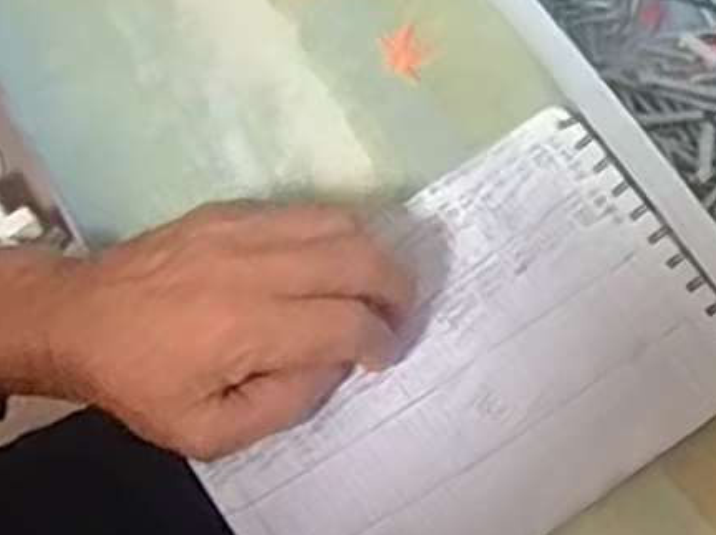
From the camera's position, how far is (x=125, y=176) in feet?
1.628

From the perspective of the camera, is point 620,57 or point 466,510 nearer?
point 466,510

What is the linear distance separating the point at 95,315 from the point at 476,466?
150mm

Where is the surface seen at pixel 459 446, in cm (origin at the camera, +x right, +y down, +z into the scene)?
(3.9, 6.9, 43.6)

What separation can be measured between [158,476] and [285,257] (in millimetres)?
182

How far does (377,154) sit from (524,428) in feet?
0.429

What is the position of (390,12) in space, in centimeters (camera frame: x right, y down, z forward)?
(1.5, -10.8, 50.9)

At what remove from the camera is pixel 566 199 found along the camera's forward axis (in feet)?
1.535

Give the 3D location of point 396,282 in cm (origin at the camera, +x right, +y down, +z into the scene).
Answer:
(1.5, 0.6, 42.5)

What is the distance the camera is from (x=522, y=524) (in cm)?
42.0

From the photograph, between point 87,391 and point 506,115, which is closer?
point 87,391

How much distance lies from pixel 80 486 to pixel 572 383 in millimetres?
245

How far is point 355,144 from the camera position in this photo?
488mm

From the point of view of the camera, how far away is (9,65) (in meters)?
0.521

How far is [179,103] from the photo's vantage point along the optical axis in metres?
0.500

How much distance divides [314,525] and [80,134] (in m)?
0.196

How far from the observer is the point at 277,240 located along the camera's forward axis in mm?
415

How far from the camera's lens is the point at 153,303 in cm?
40.9

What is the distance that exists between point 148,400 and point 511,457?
136 millimetres

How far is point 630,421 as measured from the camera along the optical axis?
0.429m

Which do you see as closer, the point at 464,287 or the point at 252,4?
the point at 464,287
